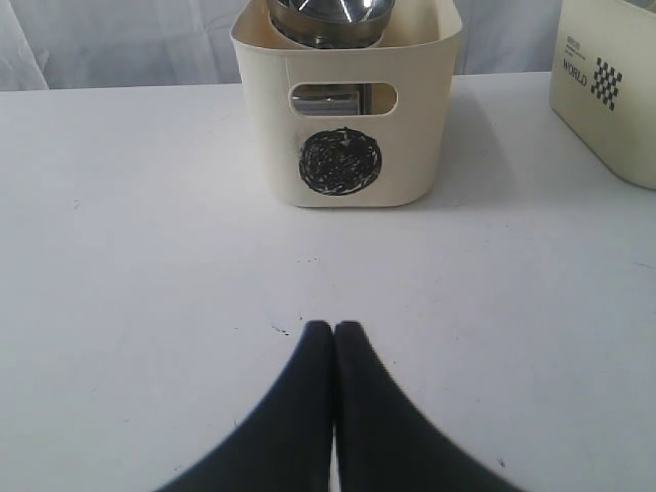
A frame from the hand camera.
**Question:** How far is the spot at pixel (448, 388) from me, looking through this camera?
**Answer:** 28.9 centimetres.

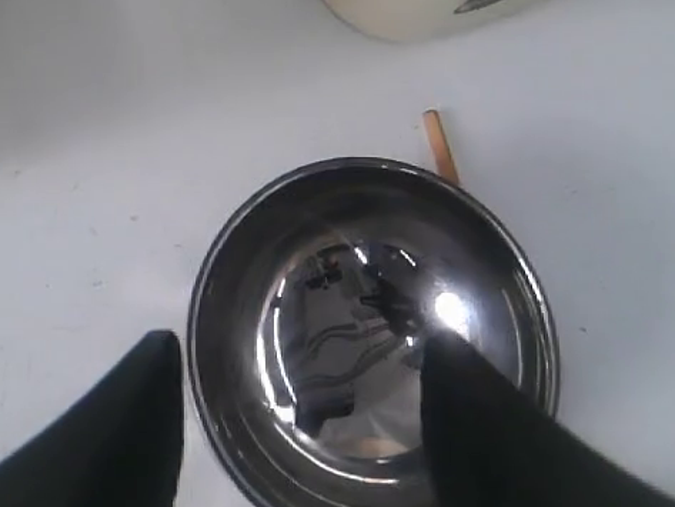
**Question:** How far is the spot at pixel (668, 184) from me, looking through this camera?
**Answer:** 35.0 centimetres.

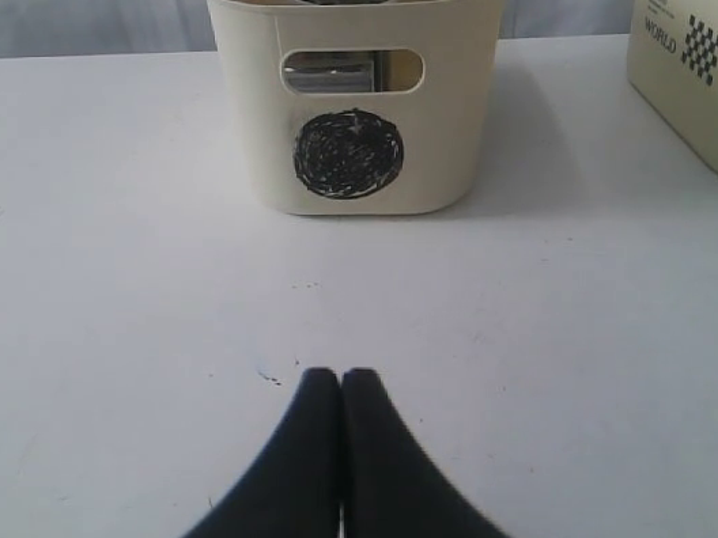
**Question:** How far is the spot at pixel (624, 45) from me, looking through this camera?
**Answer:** 66.1 centimetres.

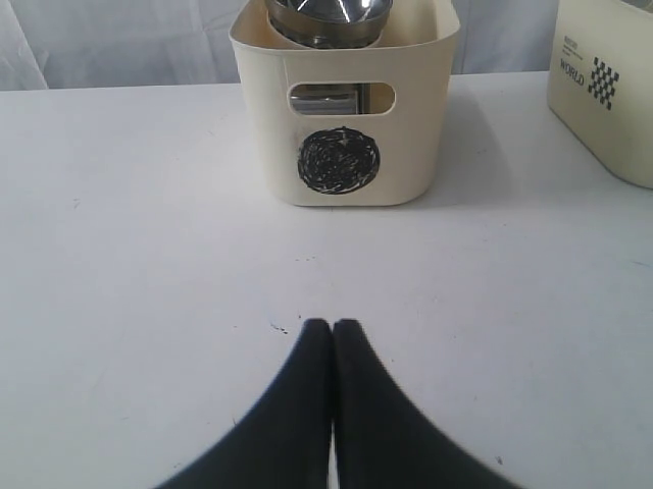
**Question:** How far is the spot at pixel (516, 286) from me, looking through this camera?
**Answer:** 35.5 centimetres.

